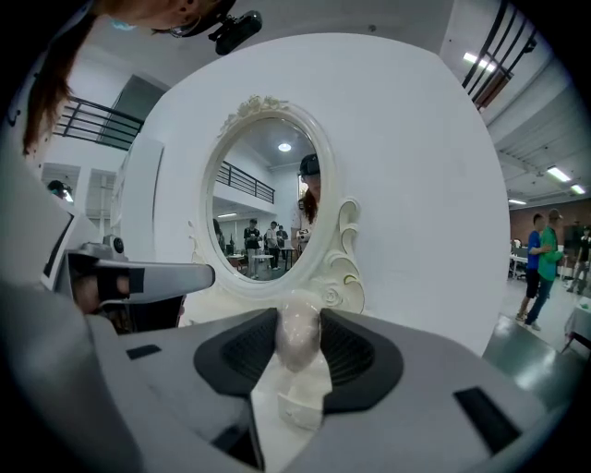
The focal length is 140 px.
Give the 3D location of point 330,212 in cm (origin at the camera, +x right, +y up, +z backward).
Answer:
(7.1, 6.1, -31.1)

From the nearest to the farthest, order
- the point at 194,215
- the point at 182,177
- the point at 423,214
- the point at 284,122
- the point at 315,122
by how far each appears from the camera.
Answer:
the point at 423,214, the point at 315,122, the point at 284,122, the point at 194,215, the point at 182,177

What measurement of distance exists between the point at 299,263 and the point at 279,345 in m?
0.243

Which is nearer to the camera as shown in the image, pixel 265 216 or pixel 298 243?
pixel 298 243

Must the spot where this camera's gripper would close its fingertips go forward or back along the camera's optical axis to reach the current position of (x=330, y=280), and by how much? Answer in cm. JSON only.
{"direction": "forward", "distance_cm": 21.7}

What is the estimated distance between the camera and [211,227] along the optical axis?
487 millimetres

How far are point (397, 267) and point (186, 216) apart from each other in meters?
0.767

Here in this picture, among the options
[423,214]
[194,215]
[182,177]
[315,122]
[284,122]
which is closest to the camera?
[423,214]

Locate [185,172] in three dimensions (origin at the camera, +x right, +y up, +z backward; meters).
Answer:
(-0.554, 0.329, -0.533)

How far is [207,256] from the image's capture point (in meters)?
0.454

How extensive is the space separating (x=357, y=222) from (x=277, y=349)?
297 millimetres

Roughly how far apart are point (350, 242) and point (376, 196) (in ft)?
0.426

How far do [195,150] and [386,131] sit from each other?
2.533 ft

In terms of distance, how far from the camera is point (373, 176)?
0.997 feet

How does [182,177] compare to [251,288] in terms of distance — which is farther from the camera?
[182,177]

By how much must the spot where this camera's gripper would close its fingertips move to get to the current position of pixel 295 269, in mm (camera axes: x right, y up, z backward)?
(0, -20, -235)

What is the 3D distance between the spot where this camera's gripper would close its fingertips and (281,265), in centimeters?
28.7

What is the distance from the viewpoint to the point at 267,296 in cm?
37.2

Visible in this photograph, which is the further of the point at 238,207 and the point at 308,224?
the point at 238,207

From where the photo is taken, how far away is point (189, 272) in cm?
10.4

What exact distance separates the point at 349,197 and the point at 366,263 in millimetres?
161

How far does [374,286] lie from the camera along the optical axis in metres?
0.308

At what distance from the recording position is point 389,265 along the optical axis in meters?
0.298

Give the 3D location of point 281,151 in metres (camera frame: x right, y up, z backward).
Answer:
(-0.054, 0.274, -0.387)

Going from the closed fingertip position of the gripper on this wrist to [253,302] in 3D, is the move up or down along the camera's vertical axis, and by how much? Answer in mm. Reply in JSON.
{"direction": "down", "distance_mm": 138}

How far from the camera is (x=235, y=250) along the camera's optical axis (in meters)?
0.455

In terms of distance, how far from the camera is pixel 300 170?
36.7cm
